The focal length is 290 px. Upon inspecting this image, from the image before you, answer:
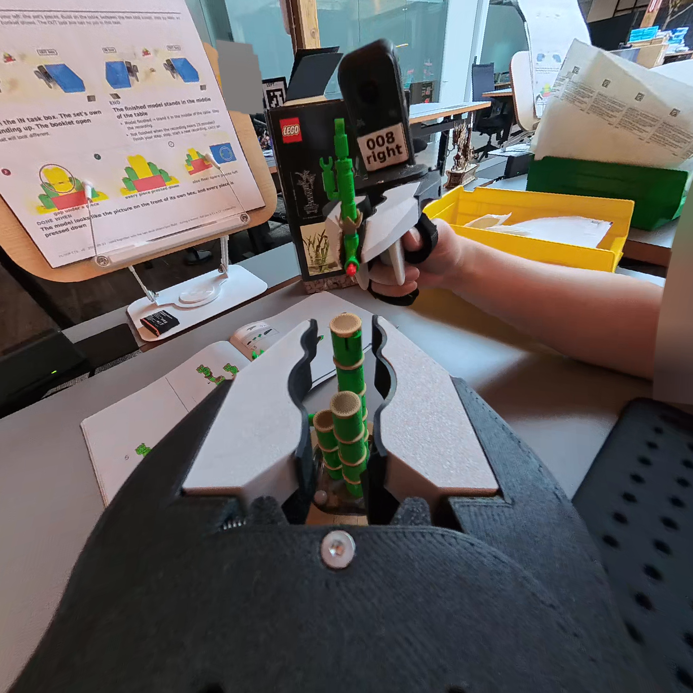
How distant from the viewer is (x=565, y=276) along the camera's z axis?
0.300 m

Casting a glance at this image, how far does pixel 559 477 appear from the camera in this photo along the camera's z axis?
25.8cm

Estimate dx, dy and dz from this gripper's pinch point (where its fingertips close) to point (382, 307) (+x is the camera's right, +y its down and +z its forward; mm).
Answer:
(60, -49, 325)

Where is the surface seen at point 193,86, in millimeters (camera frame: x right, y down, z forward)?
(-204, -347, 387)

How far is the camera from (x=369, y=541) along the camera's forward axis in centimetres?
5.1

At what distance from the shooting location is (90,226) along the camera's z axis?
0.354 m

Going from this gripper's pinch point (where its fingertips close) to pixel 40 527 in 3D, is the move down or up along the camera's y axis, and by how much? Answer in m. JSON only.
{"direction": "down", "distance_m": 0.179}

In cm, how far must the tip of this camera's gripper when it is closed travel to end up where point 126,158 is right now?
41.2

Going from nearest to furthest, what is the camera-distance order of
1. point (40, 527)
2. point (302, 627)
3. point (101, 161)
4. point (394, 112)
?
point (302, 627), point (394, 112), point (40, 527), point (101, 161)

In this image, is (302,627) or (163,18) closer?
(302,627)

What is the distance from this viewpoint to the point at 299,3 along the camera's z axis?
88.50 inches

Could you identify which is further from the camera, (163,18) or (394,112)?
(163,18)

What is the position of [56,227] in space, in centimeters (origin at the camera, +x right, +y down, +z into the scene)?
(-33.9, -13.9, 34.0)

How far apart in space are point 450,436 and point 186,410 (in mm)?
354

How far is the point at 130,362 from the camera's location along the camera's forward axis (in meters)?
0.427

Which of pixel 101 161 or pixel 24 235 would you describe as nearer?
pixel 24 235

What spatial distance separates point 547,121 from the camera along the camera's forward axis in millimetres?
596

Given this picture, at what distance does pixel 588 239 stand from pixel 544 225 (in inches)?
2.89

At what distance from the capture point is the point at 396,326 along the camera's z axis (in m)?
0.437

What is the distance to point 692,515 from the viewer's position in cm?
21.2

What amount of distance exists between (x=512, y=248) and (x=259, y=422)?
0.447m

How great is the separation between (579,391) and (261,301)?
47.5cm

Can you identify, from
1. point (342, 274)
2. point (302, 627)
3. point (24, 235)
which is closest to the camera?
point (302, 627)

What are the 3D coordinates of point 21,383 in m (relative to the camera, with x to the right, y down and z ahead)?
(-0.432, 0.050, 0.386)

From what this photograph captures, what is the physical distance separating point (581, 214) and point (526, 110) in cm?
77.3

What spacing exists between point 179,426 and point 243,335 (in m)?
0.372

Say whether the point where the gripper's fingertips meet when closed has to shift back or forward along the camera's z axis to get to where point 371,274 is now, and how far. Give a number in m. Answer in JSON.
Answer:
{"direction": "forward", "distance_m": 0.108}
